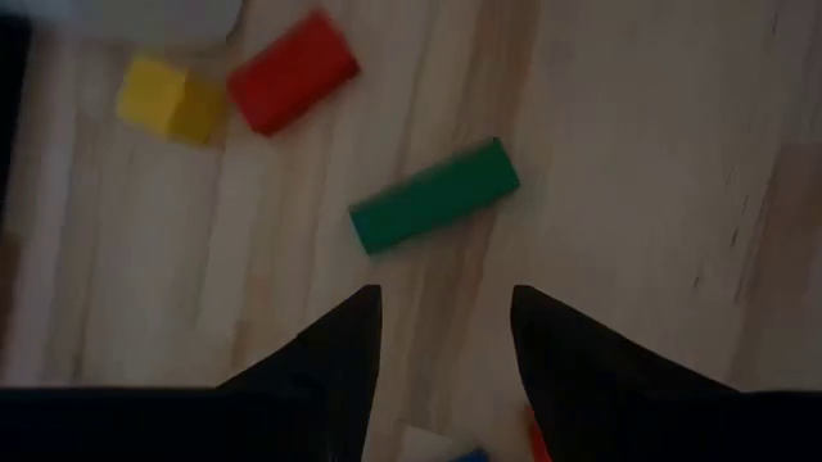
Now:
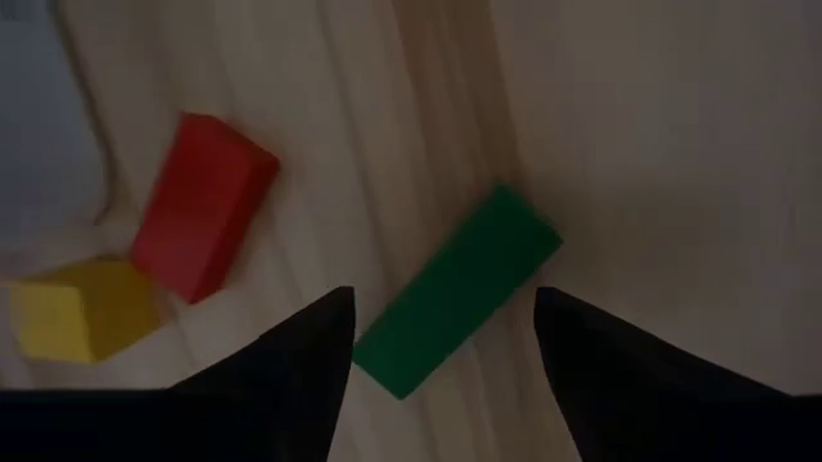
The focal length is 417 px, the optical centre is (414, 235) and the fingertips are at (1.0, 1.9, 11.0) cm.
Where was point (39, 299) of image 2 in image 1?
[154, 76]
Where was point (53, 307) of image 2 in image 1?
[162, 85]
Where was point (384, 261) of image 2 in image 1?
[401, 159]
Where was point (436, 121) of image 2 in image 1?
[474, 89]
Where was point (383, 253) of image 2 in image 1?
[403, 152]
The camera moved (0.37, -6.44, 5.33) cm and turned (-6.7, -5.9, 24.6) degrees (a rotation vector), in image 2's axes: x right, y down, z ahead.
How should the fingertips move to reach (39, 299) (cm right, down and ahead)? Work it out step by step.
In image 1: (154, 76)
Lens distortion: small
Corrected for the turn = (154, 76) rotated by (6.7, 5.9, -24.6) degrees = (151, 144)
Disparity in y = 144 - 299 = -155 px
Pixels from centre = 144 - 235 = -91 px
Depth = (focal length * move down - pixels from centre * move ahead) / disparity = (417 * (-6.44) - (-91) * 5.33) / (-155) = (-2685.48 - (-485.03)) / (-155) = -2200.45 / (-155) = 14.2 cm
Right of the camera: about -13.0 cm
Down from the camera: about 2.2 cm
From the fingertips = (right, down, depth) - fingertips = (-13.0, 2.2, 14.2) - (1.0, 1.9, 11.0) = (-14.0, 0.3, 3.2) cm
Would closing now pinch that exact spot? no
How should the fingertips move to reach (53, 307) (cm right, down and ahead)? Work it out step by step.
In image 1: (162, 85)
Lens distortion: small
Corrected for the turn = (162, 85) rotated by (6.7, 5.9, -24.6) degrees = (162, 149)
Disparity in y = 149 - 307 = -158 px
Pixels from centre = 149 - 235 = -86 px
Depth = (focal length * move down - pixels from centre * move ahead) / disparity = (417 * (-6.44) - (-86) * 5.33) / (-158) = (-2685.48 - (-458.38)) / (-158) = -2227.1 / (-158) = 14.1 cm
Right of the camera: about -12.4 cm
Down from the camera: about 2.5 cm
From the fingertips = (right, down, depth) - fingertips = (-12.4, 2.5, 14.1) - (1.0, 1.9, 11.0) = (-13.4, 0.6, 3.1) cm
Would closing now pinch that exact spot? no
